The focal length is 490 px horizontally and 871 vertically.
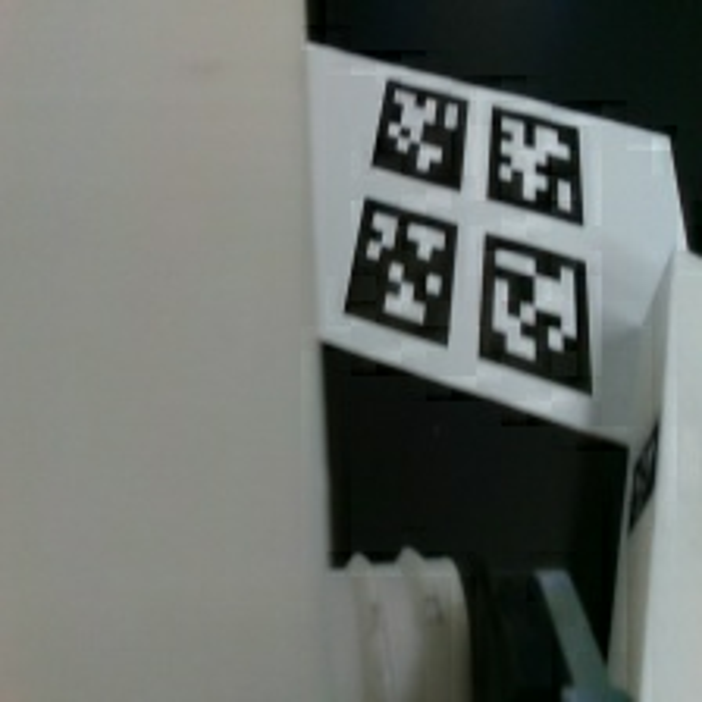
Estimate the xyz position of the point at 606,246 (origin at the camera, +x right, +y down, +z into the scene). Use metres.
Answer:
(0.123, -0.028, 0.245)

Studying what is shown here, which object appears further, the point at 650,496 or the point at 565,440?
the point at 565,440

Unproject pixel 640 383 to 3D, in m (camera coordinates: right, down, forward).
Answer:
(0.117, 0.009, 0.205)

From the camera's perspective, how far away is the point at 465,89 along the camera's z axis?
0.293 m

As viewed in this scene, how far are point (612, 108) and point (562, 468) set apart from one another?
155 mm

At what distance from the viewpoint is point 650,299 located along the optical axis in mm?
232

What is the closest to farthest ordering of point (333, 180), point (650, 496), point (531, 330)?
point (650, 496)
point (531, 330)
point (333, 180)

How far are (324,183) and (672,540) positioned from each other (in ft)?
0.581

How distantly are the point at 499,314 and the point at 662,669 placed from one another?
0.108 m

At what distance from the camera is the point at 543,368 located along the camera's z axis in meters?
0.216

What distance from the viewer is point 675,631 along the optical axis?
14.3 cm

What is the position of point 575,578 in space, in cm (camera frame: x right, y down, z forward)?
(8.0, 4.8, 18.1)

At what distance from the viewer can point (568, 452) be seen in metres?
0.201

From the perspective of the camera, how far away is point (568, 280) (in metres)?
0.236

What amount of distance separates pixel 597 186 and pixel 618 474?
0.335 feet

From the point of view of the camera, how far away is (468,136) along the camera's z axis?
0.276 m

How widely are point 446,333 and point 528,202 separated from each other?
2.76 inches

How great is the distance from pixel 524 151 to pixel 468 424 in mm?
112

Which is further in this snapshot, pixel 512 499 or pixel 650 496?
pixel 512 499

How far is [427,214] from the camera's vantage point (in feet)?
0.827

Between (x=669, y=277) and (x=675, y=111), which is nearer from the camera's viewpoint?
(x=669, y=277)

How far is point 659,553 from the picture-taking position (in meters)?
0.152

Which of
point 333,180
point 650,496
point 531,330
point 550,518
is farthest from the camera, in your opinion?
point 333,180
